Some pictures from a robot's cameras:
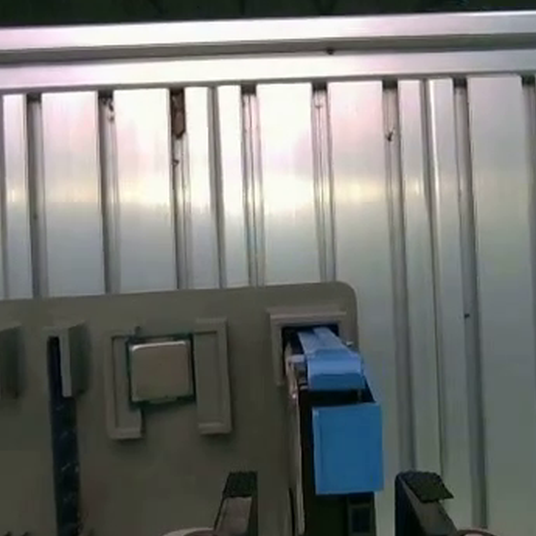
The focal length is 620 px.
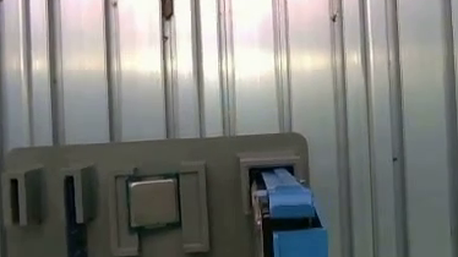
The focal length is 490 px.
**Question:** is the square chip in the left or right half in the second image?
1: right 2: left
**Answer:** 2

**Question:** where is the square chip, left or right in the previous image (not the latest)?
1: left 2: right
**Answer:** 1

